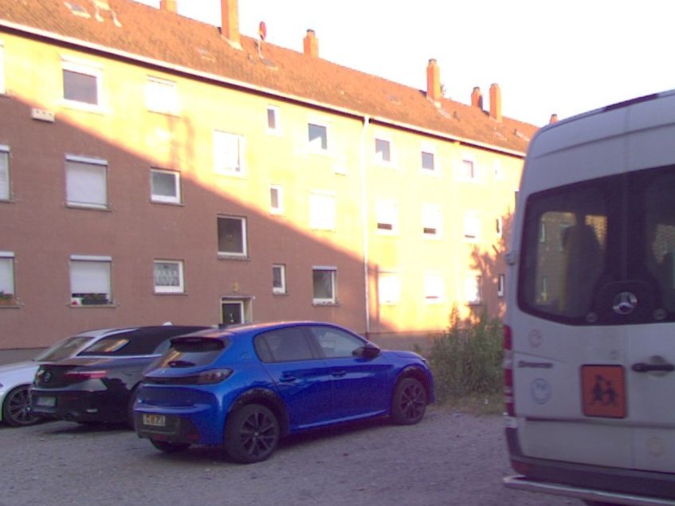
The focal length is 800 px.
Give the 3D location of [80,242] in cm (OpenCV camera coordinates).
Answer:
(-724, -24, 2373)

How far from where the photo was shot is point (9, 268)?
22461mm

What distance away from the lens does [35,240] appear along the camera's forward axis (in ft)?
75.1

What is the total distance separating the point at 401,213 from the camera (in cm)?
3332

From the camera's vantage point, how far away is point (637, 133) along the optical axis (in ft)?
14.1

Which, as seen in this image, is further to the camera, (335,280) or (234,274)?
(335,280)

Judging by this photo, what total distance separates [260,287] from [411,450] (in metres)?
19.7

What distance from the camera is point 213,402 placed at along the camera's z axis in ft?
26.8

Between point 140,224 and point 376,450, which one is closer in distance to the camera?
point 376,450

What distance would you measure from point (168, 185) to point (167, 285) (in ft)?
10.8

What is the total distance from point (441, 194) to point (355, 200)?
17.5 feet

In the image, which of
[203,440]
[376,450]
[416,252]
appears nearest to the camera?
[203,440]

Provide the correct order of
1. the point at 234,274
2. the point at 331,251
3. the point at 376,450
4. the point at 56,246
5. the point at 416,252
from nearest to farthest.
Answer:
the point at 376,450 → the point at 56,246 → the point at 234,274 → the point at 331,251 → the point at 416,252

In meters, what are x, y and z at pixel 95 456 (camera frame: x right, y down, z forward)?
(-2.89, 2.38, 9.71)

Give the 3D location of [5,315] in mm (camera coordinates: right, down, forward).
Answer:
(-8709, 1678, 22098)

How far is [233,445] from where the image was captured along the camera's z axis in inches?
323

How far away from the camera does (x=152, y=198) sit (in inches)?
1020

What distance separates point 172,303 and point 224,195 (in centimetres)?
407

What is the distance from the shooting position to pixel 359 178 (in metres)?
31.8

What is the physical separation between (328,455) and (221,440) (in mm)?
1171

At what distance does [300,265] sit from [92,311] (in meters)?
8.12

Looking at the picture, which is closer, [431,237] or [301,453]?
[301,453]

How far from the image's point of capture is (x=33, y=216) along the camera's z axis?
75.4ft
